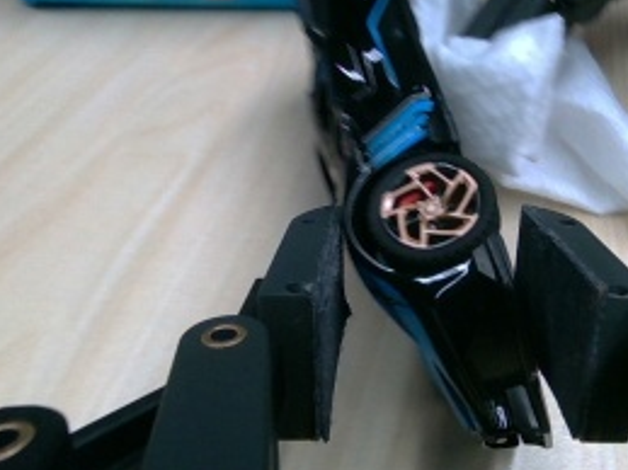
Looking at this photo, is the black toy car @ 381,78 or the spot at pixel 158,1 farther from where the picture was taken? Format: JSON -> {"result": "spot at pixel 158,1"}
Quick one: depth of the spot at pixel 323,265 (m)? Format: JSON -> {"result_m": 0.082}
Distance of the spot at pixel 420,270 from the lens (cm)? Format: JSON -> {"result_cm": 8.4}
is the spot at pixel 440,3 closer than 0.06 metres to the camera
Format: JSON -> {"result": false}
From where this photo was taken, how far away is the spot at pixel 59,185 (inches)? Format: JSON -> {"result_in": 7.3}
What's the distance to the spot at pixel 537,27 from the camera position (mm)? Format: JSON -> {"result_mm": 136}
